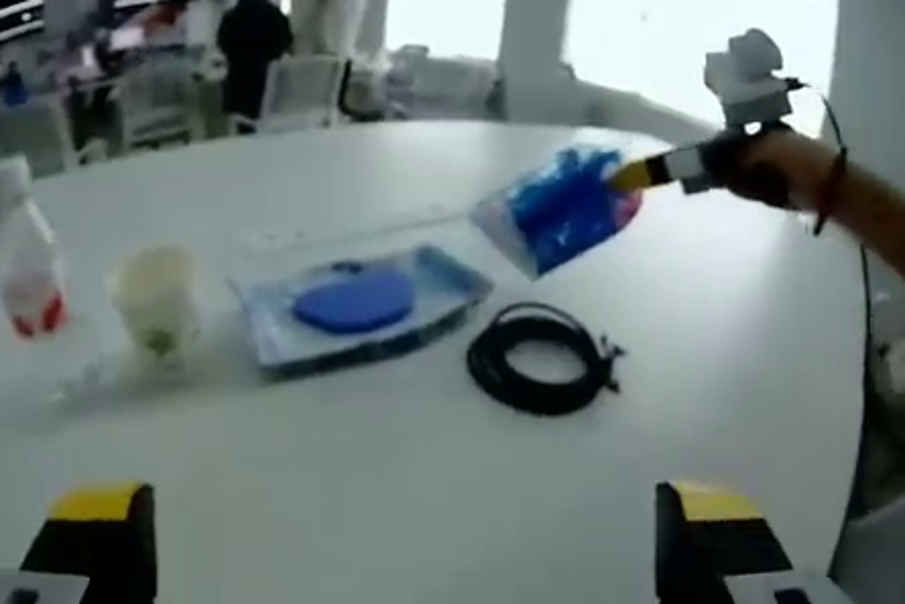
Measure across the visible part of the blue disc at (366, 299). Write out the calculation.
Actual size ≈ 10.3 cm
Edges: (298, 317), (413, 288)
Apparent size = √((413 - 298)² + (317 - 288)²) = 119 px
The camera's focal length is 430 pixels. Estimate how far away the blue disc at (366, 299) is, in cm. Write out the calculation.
Depth = focal length · actual size / apparent size = 430 · 10.3 / 119 = 37.2 cm
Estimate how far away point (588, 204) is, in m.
0.320
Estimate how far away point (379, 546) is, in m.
0.197
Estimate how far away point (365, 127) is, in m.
1.006
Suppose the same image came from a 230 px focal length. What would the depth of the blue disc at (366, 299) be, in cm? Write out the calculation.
Depth = focal length · actual size / apparent size = 230 · 10.3 / 119 = 19.9 cm
